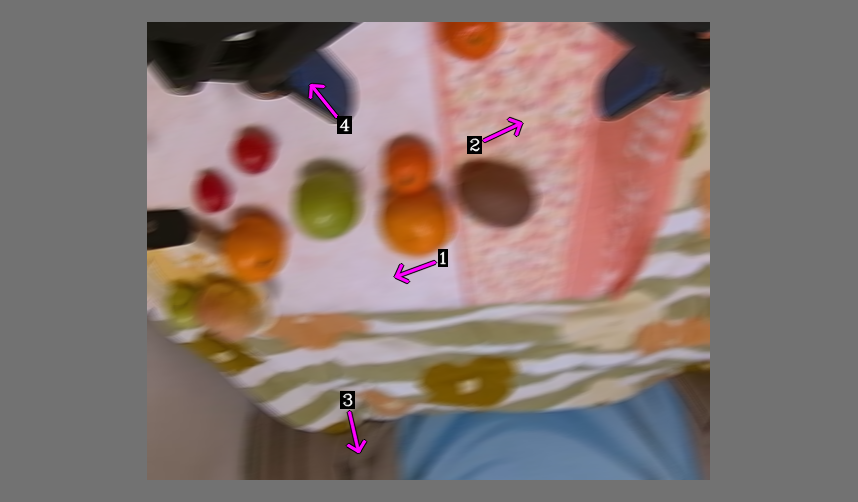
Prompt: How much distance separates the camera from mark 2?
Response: 27.0 cm

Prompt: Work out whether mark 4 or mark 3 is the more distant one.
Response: mark 3

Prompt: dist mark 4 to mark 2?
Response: 19.6 cm

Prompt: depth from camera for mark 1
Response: 42.0 cm

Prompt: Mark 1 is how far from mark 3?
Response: 109.5 cm

